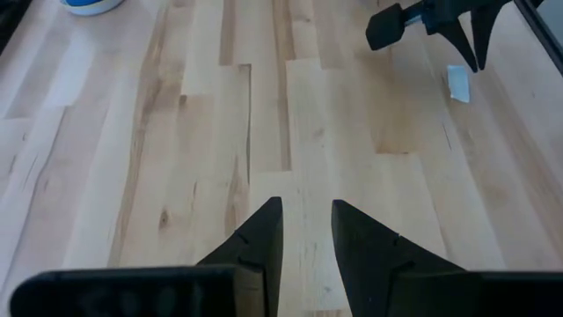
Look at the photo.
Query: Compute the depth of point (282, 86) in camera coordinates. Tell me briefly.
Result: About 13.5 inches.
Query: how far point (483, 247) from point (173, 159)
Answer in a sentence.
Result: That's roughly 12.2 inches.
Query: How far is point (320, 44) from where the picture was taken? Tell me briefly.
Result: Approximately 14.7 inches.
